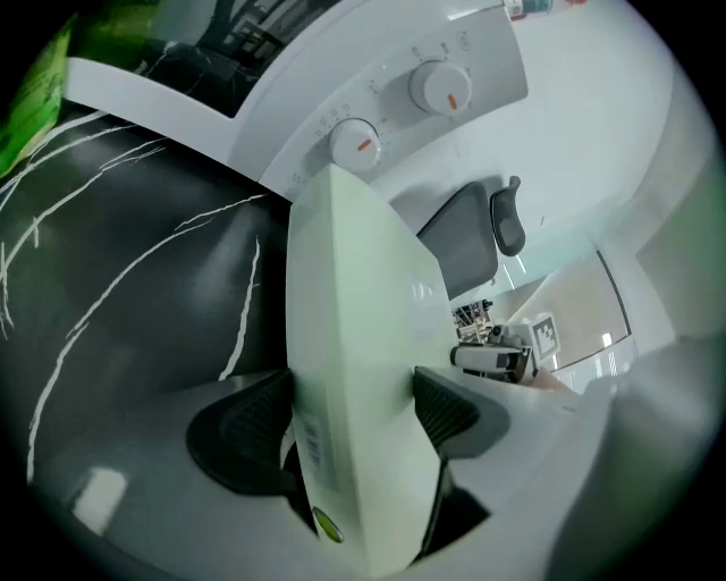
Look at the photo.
in the picture how much farther away the spot at pixel (462, 233) is than the spot at pixel (303, 397)
0.447 meters.

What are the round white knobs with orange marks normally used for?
Adjusting an appliance's settings

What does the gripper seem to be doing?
Holding a pale box

Of the spot at pixel (352, 363) and the spot at pixel (424, 203), which lies nearer to the camera?
The spot at pixel (352, 363).

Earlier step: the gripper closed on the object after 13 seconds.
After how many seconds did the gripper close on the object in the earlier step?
The gripper closed on the object after 13 seconds.

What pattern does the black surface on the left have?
It has thin white, marble-like veins running across it.

Which of these is closer to the viewer: the spot at pixel (396, 441) or the spot at pixel (337, 136)?
The spot at pixel (396, 441).

If I'm looking through this camera, how far away is the spot at pixel (210, 348)?
0.083 meters.

